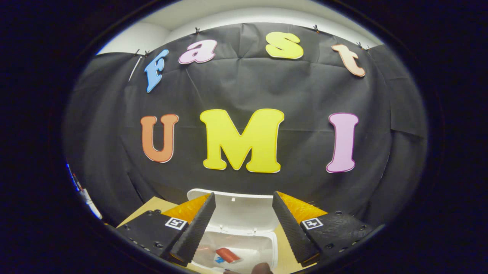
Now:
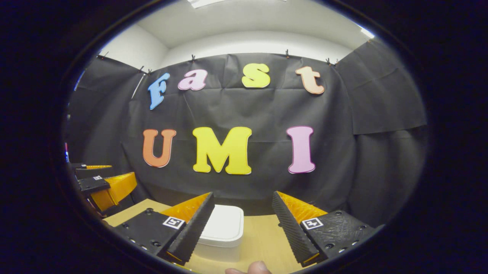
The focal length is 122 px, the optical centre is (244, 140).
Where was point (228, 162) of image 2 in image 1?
[251, 157]
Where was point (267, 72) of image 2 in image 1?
[297, 42]
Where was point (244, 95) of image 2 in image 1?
[270, 67]
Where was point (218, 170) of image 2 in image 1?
[236, 167]
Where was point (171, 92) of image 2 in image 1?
[171, 69]
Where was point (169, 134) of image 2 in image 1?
[170, 120]
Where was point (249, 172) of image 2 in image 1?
[277, 170]
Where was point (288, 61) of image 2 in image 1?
[319, 36]
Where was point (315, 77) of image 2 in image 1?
[354, 58]
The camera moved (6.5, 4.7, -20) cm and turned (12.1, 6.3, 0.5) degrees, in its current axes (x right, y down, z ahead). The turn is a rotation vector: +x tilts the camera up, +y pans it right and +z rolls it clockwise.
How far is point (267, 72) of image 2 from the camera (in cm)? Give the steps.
Match in image 1: (297, 42)
Lens distortion: too large to triangulate
Depth ≈ 74.9 cm
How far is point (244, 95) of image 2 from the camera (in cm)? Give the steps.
Match in image 1: (270, 67)
Lens distortion: too large to triangulate
Depth ≈ 73.7 cm
